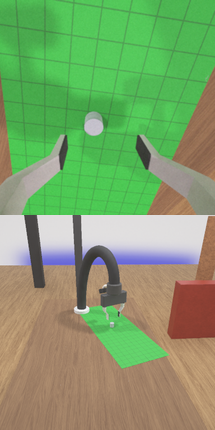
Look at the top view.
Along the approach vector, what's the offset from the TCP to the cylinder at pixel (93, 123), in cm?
2.8
